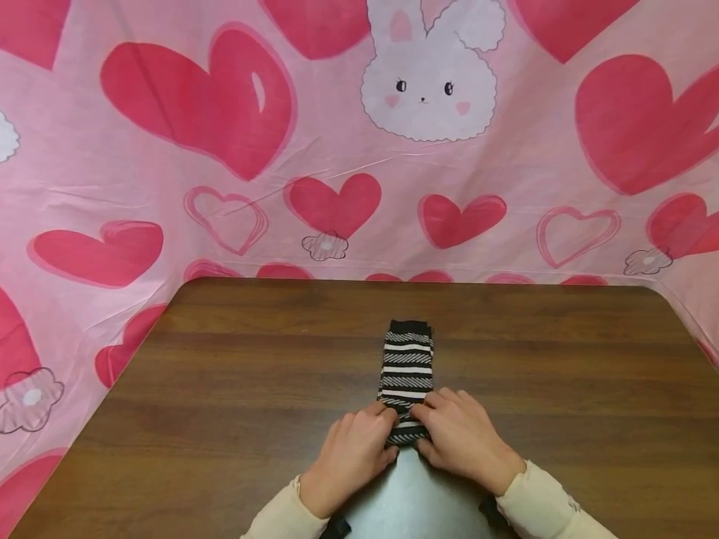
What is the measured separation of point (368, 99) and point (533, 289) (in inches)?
20.30

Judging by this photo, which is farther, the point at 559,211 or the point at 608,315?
the point at 608,315

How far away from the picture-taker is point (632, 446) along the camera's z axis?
0.45 m

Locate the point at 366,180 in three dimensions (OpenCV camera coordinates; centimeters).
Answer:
(1.3, -16.0, 56.0)

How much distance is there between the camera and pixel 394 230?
625 millimetres

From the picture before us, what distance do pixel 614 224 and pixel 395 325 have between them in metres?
0.44

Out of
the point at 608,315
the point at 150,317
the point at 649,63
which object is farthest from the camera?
the point at 150,317

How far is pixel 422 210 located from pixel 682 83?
1.266 ft

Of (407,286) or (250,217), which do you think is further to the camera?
(407,286)

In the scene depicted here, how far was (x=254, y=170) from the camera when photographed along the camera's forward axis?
1.850 feet

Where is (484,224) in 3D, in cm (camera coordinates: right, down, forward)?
(22.3, -9.0, 59.6)

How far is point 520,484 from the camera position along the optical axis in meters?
0.35

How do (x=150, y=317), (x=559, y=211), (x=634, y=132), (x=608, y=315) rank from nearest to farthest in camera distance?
(x=634, y=132) < (x=559, y=211) < (x=608, y=315) < (x=150, y=317)

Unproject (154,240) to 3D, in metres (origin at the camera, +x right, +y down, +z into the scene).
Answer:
(-0.327, -0.052, 0.610)

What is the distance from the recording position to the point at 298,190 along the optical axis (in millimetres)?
581

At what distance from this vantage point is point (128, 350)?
26.54 inches

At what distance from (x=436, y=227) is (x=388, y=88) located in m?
0.26

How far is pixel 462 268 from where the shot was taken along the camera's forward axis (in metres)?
0.68

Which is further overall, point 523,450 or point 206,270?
point 206,270

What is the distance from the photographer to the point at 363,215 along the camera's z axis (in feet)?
2.01

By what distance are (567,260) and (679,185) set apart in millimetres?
221

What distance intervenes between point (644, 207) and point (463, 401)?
470 millimetres

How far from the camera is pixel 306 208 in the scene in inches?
24.00
